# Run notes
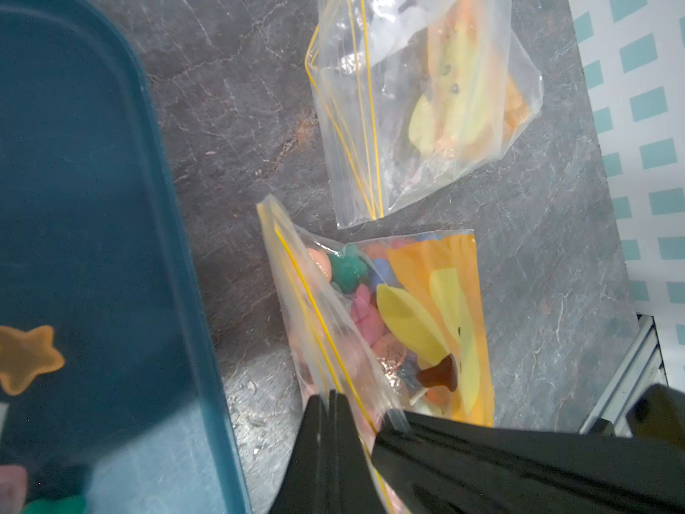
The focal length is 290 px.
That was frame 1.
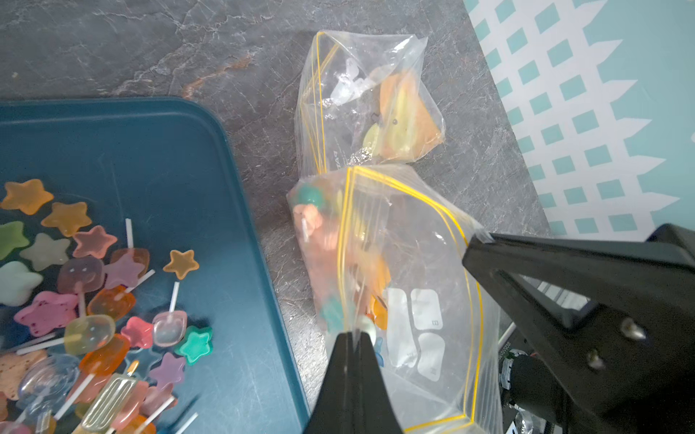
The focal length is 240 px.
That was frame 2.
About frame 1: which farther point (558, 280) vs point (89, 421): Point (558, 280).
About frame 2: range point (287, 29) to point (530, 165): 524 mm.
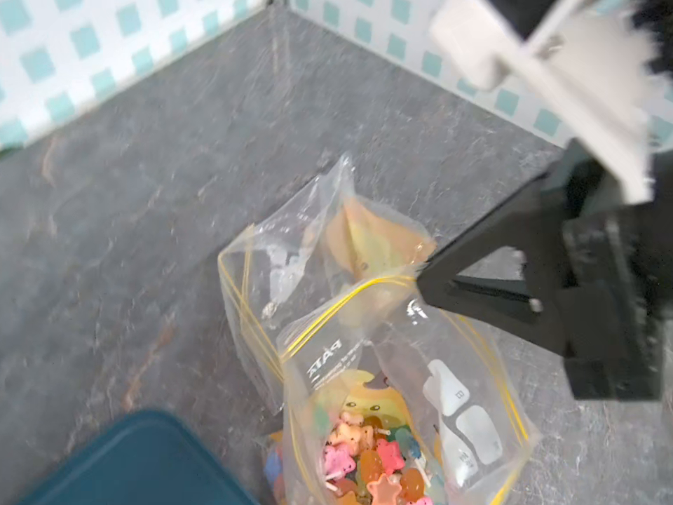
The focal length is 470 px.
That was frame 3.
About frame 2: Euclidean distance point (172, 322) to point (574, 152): 637 mm.
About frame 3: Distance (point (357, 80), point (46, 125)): 378 mm.
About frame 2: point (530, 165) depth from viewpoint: 515 mm.
